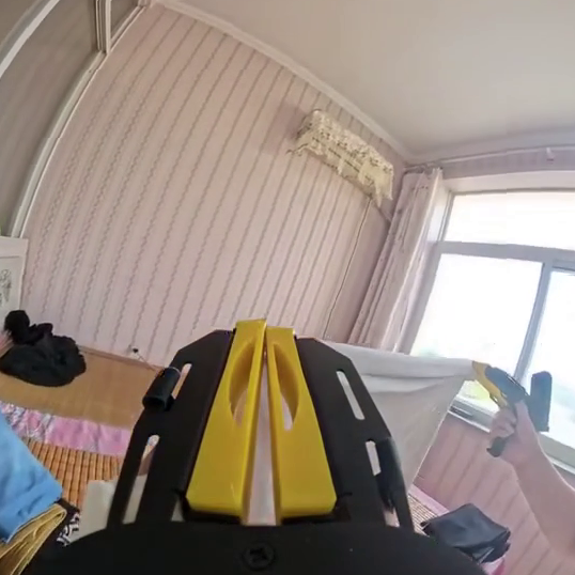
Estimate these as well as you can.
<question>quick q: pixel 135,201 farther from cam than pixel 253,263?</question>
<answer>nope</answer>
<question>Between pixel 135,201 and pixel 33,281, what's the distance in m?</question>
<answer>0.87 m</answer>
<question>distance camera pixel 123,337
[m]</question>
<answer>1.95 m</answer>
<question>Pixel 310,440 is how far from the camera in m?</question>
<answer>0.07 m</answer>
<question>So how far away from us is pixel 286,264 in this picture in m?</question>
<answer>2.42 m</answer>
